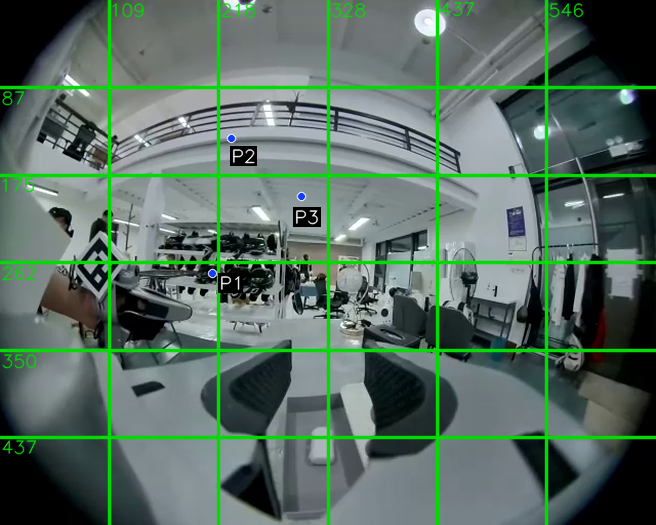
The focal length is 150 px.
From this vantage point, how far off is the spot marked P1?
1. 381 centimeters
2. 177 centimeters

2

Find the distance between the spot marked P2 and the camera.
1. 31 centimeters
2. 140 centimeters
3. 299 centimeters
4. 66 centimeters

2

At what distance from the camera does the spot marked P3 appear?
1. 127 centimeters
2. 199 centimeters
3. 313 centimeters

3

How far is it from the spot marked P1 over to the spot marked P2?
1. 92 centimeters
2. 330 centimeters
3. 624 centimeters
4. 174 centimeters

4

